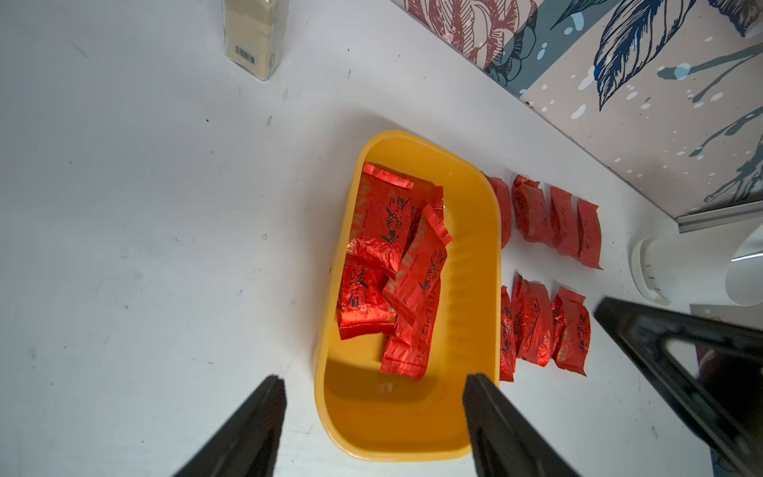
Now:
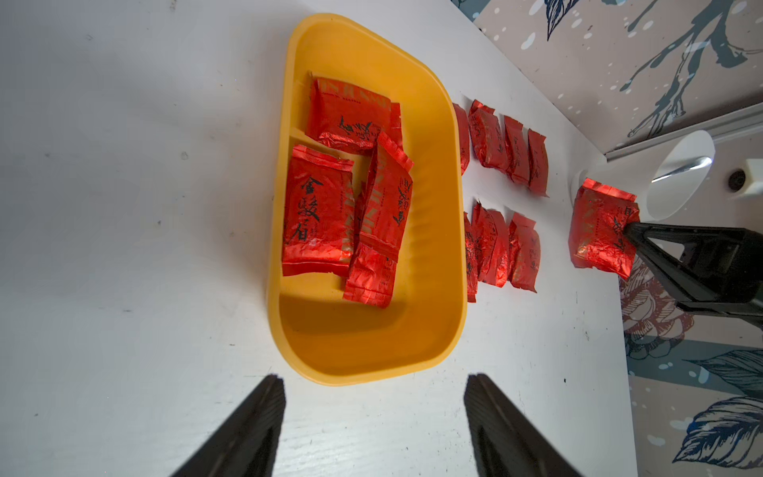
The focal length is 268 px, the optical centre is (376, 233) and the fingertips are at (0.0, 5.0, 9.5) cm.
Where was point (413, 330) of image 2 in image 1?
[442, 412]
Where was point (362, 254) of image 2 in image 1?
[399, 329]
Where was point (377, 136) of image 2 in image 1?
[421, 211]
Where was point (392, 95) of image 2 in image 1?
[436, 181]
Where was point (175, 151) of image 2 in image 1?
[257, 233]
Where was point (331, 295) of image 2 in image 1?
[369, 364]
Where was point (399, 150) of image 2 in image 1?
[441, 224]
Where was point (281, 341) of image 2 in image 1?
[320, 402]
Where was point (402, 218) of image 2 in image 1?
[428, 285]
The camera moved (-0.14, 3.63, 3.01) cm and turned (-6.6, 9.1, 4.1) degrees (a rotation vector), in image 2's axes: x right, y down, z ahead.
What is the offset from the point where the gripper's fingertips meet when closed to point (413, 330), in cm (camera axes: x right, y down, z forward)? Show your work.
In image 1: (442, 412)
Lens distortion: small, but non-square pixels can throw off triangulation
Depth: about 24.3 cm
Right of the camera: about 3.3 cm
Down from the camera: about 8.3 cm
From the fingertips = (right, down, depth) - fingertips = (3.3, 8.3, 24.3) - (0.0, 5.0, 9.5) = (3.3, 3.3, 14.8) cm
Would the fingertips close on that exact spot? no
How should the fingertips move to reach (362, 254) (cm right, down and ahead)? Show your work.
In image 1: (399, 329)
Lens distortion: small, but non-square pixels can throw off triangulation
Depth: about 23.4 cm
Right of the camera = (x - centre x) * depth / focal length = (362 - 376) * 23.4 / 268 = -1.2 cm
Down from the camera = (y - centre y) * depth / focal length = (254 - 233) * 23.4 / 268 = 1.8 cm
From the fingertips = (right, down, depth) - fingertips = (-1.2, 1.8, 23.4) - (0.0, 5.0, 9.5) = (-1.2, -3.2, 13.9) cm
Would the fingertips close on that exact spot? no
